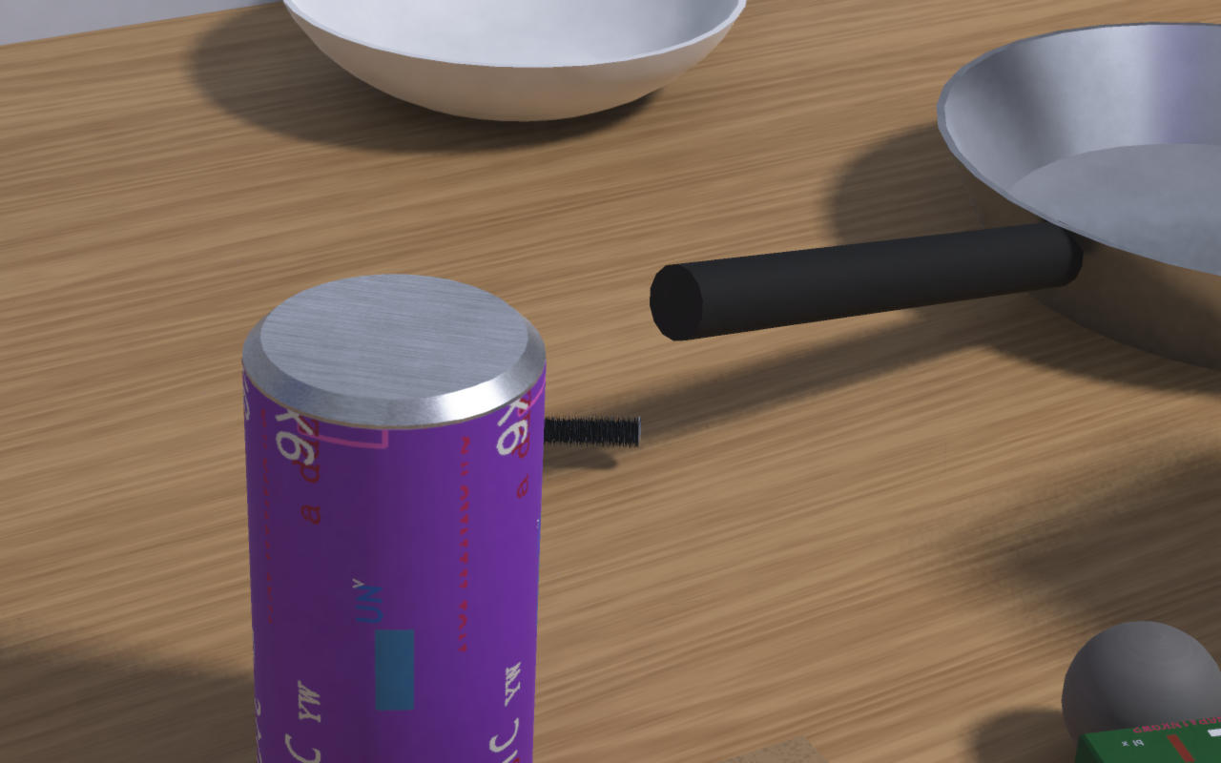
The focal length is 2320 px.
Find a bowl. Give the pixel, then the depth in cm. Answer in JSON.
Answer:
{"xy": [516, 43], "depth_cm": 98.9}

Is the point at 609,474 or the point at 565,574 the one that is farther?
the point at 609,474

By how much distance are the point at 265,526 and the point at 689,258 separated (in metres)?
0.341

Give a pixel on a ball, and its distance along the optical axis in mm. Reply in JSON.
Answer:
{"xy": [1139, 680], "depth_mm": 553}

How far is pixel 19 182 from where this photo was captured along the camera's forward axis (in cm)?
85.4

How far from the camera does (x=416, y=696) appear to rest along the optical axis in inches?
20.19

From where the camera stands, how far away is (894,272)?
69.4 centimetres

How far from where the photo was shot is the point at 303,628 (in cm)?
50.9

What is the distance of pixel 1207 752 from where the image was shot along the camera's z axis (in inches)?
20.58

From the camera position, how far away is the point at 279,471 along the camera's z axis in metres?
0.494

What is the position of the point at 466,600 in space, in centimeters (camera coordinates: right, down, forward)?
(-3.1, 4.8, 50.6)

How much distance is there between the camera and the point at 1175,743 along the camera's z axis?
1.724ft

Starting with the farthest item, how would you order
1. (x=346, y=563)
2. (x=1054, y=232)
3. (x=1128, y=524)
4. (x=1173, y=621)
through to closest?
1. (x=1054, y=232)
2. (x=1128, y=524)
3. (x=1173, y=621)
4. (x=346, y=563)

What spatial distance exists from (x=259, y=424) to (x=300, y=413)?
1.6 cm

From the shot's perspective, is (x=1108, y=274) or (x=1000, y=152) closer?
(x=1108, y=274)

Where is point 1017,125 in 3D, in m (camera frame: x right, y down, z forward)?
(0.156, -0.098, 0.891)

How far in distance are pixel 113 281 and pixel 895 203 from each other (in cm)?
29.0

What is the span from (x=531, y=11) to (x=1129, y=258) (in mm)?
357

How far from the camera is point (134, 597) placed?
2.053ft
